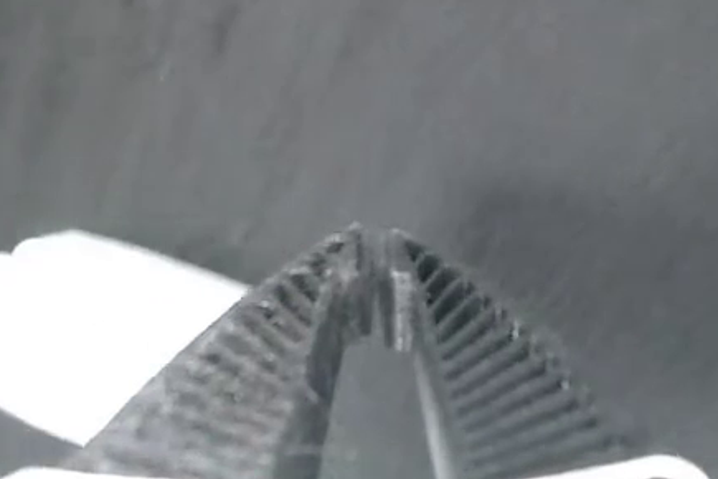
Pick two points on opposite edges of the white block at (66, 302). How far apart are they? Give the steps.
Physical size ≈ 4.0 cm
Edge pixels: (25, 423), (90, 234)
Size in pixels = √((90 − 25)² + (423 − 234)²) = 200 px
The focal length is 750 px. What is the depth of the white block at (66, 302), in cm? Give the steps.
Depth = focal length × physical size / size in pixels = 750 × 4.0 / 200 = 15.0 cm
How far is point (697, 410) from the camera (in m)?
0.145
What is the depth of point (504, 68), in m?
0.144
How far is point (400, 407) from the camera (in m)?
0.147
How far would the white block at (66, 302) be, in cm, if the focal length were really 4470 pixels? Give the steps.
Depth = focal length × physical size / size in pixels = 4470 × 4.0 / 200 = 89.4 cm
